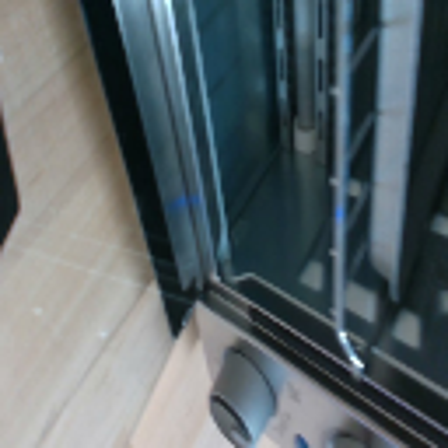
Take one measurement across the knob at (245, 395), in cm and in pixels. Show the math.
Actual span ~ 3.3 cm
Endpoints: (213, 383), (275, 407)
Span in the image = sqrt((275 - 213)**2 + (407 - 383)**2) = 66 px
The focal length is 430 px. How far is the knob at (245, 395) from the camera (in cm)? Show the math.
Distance = focal length * actual span / span in the image = 430 * 3.3 / 66 = 21.5 cm
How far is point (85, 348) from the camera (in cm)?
20.1
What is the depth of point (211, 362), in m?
0.256
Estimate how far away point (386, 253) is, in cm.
18.7
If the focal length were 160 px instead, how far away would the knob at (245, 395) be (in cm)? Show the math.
Distance = focal length * actual span / span in the image = 160 * 3.3 / 66 = 8.0 cm
